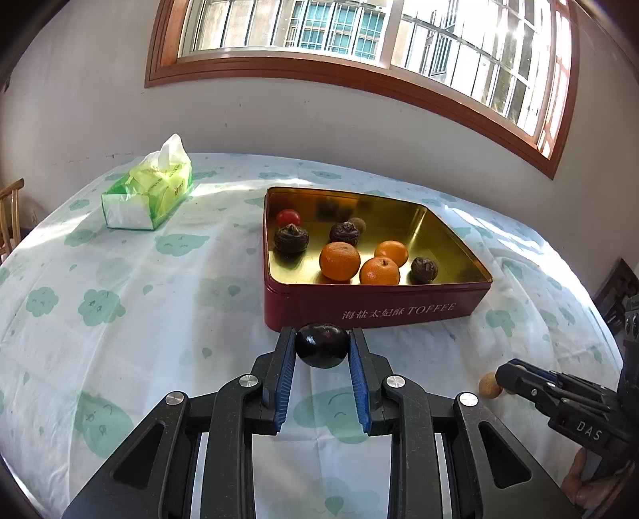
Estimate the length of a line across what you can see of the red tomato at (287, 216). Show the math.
Real span ≈ 2.9 cm
Edges: (275, 218), (299, 216)
Span in the image = √((299 - 275)² + (218 - 216)²) = 24 px
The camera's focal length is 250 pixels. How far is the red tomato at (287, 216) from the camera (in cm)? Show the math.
Distance from the camera = focal length × real span / span in the image = 250 × 2.9 / 24 = 30.2 cm
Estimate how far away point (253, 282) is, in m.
0.226
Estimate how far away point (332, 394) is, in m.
0.157
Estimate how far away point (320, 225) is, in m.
0.329
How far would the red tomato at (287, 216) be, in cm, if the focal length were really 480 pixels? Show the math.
Distance from the camera = focal length × real span / span in the image = 480 × 2.9 / 24 = 58.0 cm
